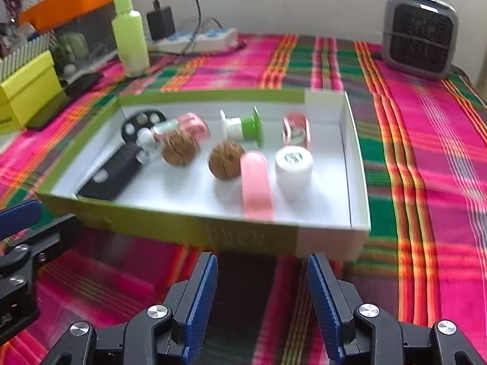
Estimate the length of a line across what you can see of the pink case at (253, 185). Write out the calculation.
Real span ≈ 1.8 cm
Endpoints: (241, 187), (269, 184)
Span in pixels = √((269 − 241)² + (187 − 184)²) = 28 px
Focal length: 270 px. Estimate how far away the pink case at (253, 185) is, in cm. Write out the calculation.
Distance = focal length × real span / span in pixels = 270 × 1.8 / 28 = 17.4 cm
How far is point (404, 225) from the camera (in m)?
0.166
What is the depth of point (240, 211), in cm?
18.3
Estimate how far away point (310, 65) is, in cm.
35.8
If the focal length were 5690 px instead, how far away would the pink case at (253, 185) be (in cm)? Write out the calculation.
Distance = focal length × real span / span in pixels = 5690 × 1.8 / 28 = 365.8 cm
